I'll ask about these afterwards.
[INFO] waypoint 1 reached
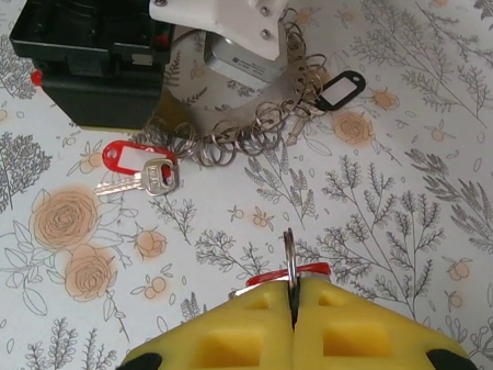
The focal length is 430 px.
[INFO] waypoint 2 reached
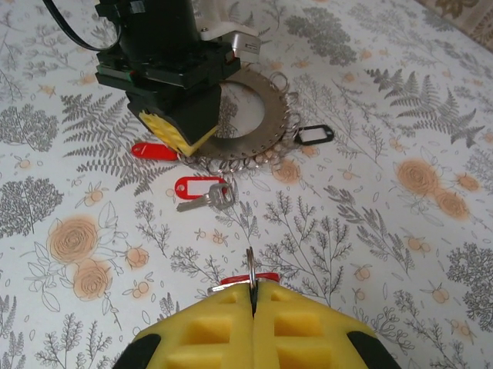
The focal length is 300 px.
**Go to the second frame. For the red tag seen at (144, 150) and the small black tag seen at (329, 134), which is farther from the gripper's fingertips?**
the small black tag

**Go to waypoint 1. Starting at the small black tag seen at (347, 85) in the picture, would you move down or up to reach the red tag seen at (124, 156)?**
down

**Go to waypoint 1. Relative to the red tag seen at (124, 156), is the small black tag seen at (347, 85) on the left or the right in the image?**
right

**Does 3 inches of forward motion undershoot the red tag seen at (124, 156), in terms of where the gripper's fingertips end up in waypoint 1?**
yes

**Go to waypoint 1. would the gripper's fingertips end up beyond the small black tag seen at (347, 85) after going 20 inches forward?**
yes

